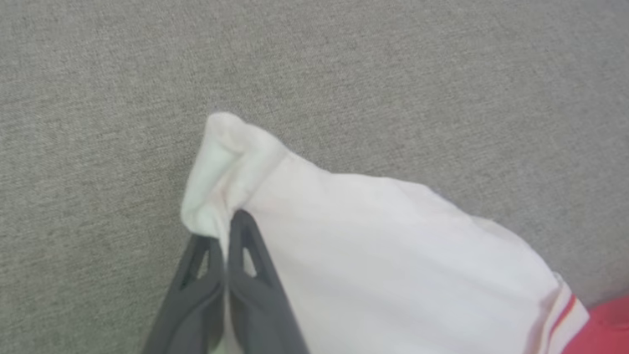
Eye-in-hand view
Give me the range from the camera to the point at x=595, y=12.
In this image, the depth of the point at x=595, y=12 is roughly 27.6 centimetres.

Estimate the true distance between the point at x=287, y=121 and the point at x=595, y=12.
The direct distance between the point at x=287, y=121 and the point at x=595, y=12 works out to 21.8 centimetres.

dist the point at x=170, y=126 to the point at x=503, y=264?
Measured point to point, the point at x=170, y=126 and the point at x=503, y=264 are 14.4 centimetres apart.

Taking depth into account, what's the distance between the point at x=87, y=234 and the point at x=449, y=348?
The real-world distance between the point at x=87, y=234 and the point at x=449, y=348 is approximately 13.8 centimetres.

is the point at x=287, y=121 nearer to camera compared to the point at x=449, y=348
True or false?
false

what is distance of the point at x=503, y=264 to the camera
The point at x=503, y=264 is at a depth of 17.2 centimetres.

